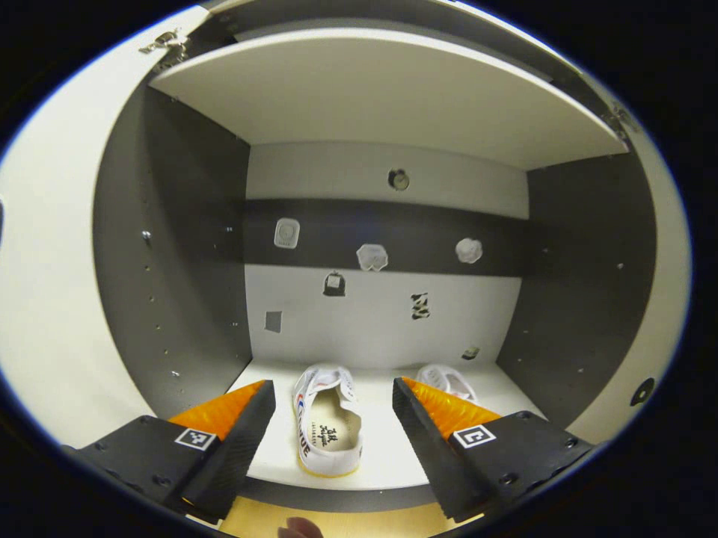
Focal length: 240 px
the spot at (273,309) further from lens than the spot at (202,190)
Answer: Yep
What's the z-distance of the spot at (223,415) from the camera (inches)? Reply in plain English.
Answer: The spot at (223,415) lies at roughly 3.2 in from the camera.
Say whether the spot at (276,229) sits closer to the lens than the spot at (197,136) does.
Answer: Nope
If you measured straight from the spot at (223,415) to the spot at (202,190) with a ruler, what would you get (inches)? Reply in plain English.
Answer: Measured in 3D, the distance from the spot at (223,415) to the spot at (202,190) is 10.1 in.
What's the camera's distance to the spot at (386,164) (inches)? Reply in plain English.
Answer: The distance from the camera to the spot at (386,164) comes out to 13.0 in.
